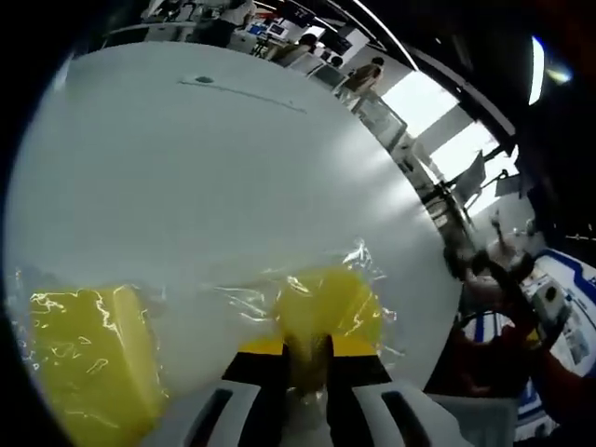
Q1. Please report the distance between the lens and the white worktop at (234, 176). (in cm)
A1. ~15.9 cm

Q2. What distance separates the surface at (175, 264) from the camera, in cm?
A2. ~10.3 cm

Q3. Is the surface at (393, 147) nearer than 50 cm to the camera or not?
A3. no

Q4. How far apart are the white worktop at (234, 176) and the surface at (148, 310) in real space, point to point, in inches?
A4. ~5.0 in

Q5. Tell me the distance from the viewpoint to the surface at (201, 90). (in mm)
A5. ~178 mm

